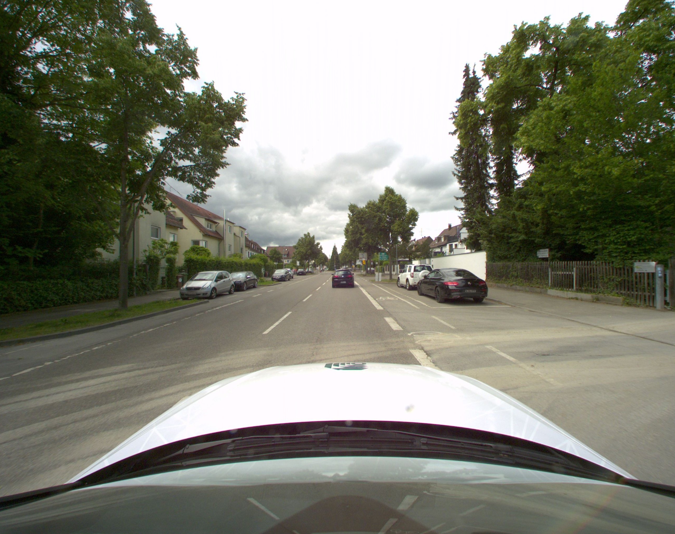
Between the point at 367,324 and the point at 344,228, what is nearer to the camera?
the point at 367,324

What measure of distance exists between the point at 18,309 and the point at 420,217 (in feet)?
77.6

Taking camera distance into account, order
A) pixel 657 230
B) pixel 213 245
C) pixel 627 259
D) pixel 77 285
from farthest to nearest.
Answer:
pixel 213 245, pixel 77 285, pixel 657 230, pixel 627 259

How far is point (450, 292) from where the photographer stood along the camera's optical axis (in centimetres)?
961

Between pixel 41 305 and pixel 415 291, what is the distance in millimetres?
17019

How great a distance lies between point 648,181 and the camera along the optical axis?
7354mm

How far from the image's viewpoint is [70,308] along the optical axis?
10655mm

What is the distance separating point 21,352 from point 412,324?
848 cm

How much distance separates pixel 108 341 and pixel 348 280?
14.4m

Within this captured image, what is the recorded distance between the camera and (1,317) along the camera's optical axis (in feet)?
28.7

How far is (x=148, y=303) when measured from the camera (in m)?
11.6

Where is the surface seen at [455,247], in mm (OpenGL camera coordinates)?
(21425, 3364, -45518)

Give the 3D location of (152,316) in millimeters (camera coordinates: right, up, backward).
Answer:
(-6468, -1692, -9019)

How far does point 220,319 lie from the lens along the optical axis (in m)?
8.22

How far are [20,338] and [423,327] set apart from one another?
9.36 m

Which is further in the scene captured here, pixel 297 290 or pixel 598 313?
pixel 297 290

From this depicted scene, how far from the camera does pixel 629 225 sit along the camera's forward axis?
25.7 ft

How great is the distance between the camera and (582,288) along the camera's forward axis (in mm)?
9352

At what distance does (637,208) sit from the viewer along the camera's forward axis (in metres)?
8.03

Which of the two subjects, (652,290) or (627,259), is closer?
(652,290)

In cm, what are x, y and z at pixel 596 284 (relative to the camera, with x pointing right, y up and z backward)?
(916, -61, -882)

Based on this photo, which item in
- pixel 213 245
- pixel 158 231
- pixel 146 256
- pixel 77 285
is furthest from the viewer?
pixel 213 245

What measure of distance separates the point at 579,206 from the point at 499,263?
6664 mm
